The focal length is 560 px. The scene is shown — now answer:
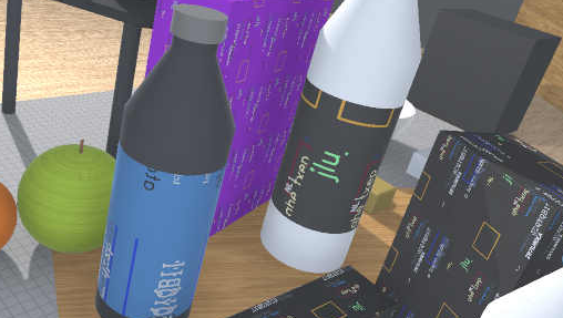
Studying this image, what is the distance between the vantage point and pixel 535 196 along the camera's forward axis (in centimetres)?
31.3

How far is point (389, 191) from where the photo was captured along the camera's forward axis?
23.16 inches

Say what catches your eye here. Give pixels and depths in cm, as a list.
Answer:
- box (479, 243): 34.4 cm

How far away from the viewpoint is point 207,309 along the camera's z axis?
396mm

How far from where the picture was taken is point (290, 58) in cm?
45.7

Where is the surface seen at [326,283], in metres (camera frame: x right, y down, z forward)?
(0.030, 0.084, 0.391)

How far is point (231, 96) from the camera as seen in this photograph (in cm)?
39.8

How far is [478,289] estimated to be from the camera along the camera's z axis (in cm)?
34.4

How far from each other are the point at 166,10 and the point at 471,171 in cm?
22.1

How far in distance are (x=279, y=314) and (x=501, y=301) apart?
0.132 meters

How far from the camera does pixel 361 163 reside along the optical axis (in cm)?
42.8

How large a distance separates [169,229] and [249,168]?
0.560ft

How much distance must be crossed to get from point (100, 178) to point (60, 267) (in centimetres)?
7.4

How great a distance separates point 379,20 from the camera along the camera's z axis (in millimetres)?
388

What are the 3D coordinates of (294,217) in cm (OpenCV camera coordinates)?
(0.9, 4.7, 45.2)
